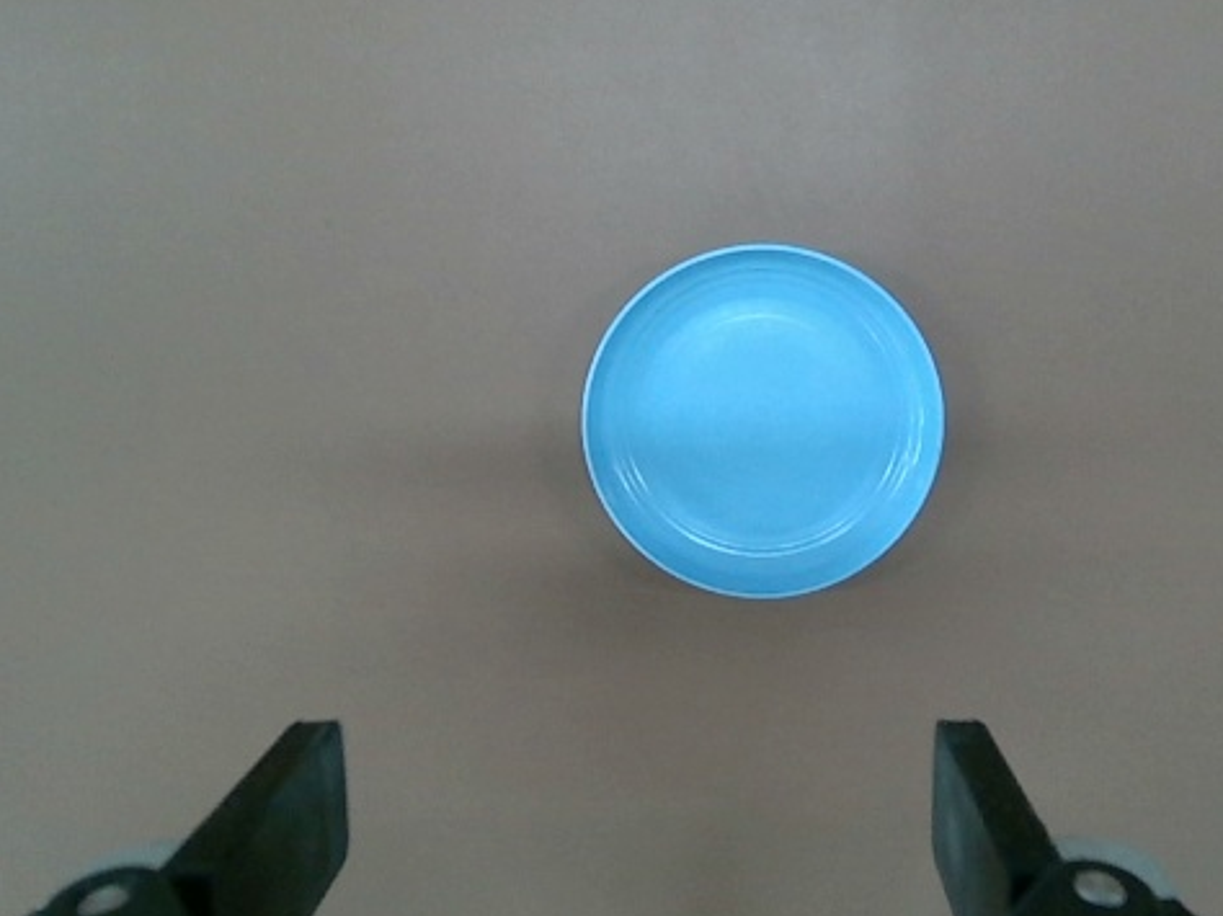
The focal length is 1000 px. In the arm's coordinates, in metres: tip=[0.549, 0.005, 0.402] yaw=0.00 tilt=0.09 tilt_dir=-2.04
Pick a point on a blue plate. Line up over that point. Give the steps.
Blue plate: at (762, 403)
Going straight down, the gripper lands at: (714, 358)
Gap right in the image: about 0.027 m
Gap up in the image: about -0.027 m
Image right, in the arm's axes = (cos(yaw), sin(yaw)) = (cos(0.00), sin(0.00)) = (1.000, 0.000)
Image up, in the arm's axes = (-sin(yaw), cos(yaw)) = (0.000, 1.000)
Move = gap right * image right + gap up * image up = 0.027 * (1.000, 0.000) + (-0.027) * (0.000, 1.000) = (0.027, -0.027) m
Target = tip + move = (0.549, 0.005) + (0.027, -0.027) = (0.576, -0.022) m
Distance to move = sqrt(0.027^2 + (-0.027)^2) = 0.038 m
Lined up before moving (within 0.02 m)? 0.038 >= 0.02, so no
